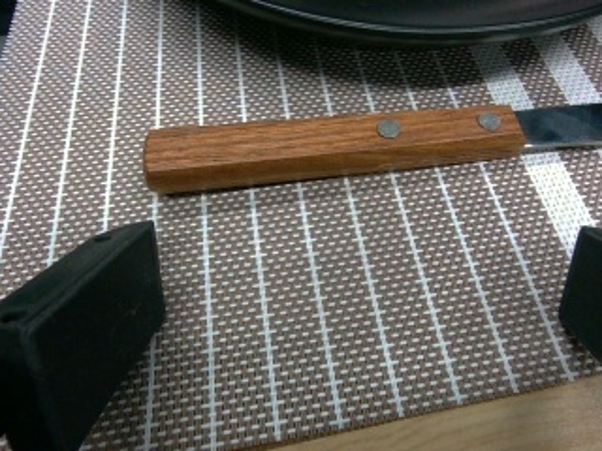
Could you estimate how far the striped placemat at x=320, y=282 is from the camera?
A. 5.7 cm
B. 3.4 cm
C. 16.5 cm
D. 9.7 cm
D
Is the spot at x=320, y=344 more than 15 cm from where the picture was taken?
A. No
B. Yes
A
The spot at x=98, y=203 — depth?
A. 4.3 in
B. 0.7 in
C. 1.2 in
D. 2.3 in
A
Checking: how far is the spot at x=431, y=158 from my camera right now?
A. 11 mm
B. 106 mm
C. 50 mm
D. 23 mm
B
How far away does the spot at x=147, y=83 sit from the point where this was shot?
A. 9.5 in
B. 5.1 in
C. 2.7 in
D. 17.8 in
B
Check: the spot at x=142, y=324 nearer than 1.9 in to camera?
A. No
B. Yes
A
